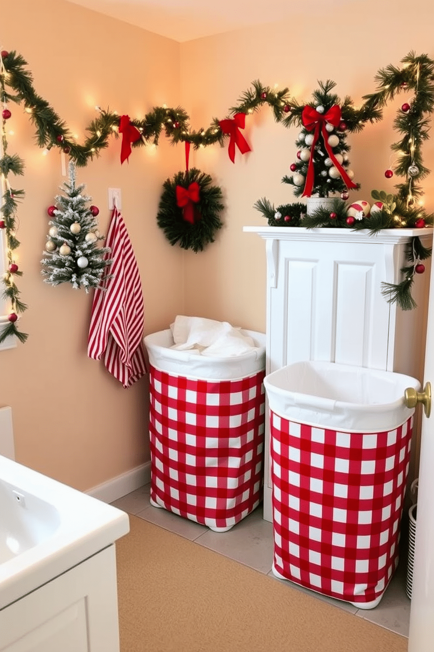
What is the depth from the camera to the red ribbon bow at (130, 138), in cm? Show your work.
Edges: (125, 115), (128, 160)
Actual size across the view ≈ 20.9 cm
Apparent size = √((128 - 125)² + (160 - 115)²) = 45 px
Focal length ≈ 610 px
Distance from the camera = focal length · actual size / apparent size = 610 · 20.9 / 45 = 283.3 cm
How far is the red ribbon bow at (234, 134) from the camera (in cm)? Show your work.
Edges: (220, 120), (234, 162)
Actual size across the view ≈ 21.2 cm
Apparent size = √((234 - 220)² + (162 - 120)²) = 44 px
Distance from the camera = focal length · actual size / apparent size = 610 · 21.2 / 44 = 293.9 cm
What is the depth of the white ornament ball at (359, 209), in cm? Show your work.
Edges: (346, 210), (370, 210)
Actual size across the view ≈ 9.0 cm
Apparent size = 370 - 346 = 24 px
Distance from the camera = focal length · actual size / apparent size = 610 · 9.0 / 24 = 228.8 cm
